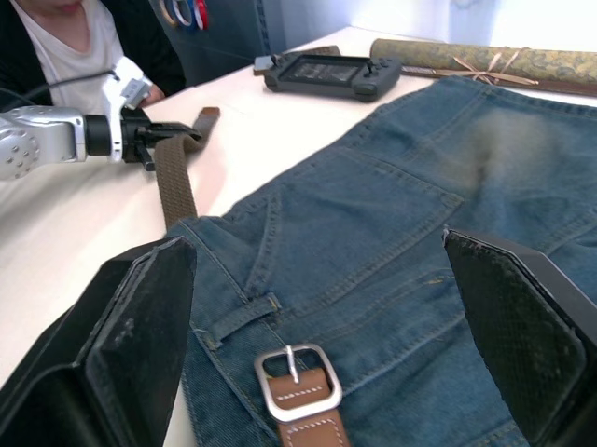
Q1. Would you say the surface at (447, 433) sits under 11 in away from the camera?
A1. yes

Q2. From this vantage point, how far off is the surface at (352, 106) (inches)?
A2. around 19.9 in

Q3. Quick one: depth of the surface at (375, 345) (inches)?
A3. around 8.9 in

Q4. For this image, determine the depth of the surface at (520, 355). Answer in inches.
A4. around 2.7 in

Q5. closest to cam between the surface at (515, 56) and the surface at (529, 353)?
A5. the surface at (529, 353)

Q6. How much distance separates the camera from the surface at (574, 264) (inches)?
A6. around 9.5 in

